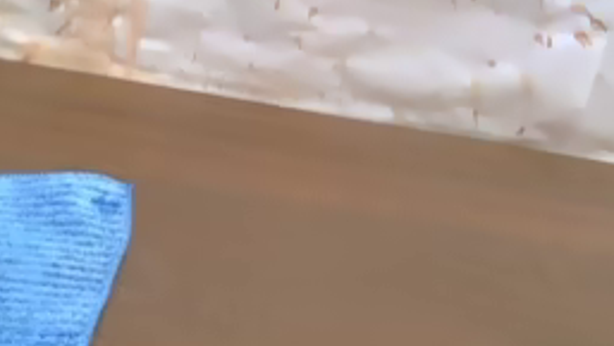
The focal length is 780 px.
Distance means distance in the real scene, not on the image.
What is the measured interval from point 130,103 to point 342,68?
17.0 centimetres

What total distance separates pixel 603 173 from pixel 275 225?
0.312 meters

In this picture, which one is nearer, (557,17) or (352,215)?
(352,215)

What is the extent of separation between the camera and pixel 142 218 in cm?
44.4

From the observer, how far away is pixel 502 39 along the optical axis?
0.616m

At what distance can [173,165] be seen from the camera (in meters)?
0.507

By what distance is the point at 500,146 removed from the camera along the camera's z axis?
0.643 meters

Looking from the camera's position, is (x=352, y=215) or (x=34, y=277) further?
(x=352, y=215)

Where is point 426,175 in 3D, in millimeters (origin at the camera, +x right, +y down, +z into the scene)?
(86, 2, 572)

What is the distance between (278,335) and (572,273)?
0.212 meters

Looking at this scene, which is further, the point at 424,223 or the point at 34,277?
the point at 424,223

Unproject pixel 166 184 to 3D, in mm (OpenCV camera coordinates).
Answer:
(-89, 8, 483)

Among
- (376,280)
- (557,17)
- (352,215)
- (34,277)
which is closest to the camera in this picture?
(34,277)

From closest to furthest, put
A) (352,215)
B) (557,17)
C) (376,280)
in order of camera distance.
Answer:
(376,280) < (352,215) < (557,17)

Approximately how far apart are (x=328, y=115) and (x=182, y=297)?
0.906ft

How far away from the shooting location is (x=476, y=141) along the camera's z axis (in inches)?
25.34

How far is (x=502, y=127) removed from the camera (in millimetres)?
648

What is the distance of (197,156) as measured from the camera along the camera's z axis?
52.3cm

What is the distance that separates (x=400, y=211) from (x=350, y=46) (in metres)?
0.161

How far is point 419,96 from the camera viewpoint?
2.082 feet

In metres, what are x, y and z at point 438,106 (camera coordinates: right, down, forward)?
(0.106, -0.054, 0.639)

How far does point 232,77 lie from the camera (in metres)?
0.624

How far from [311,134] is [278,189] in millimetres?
94
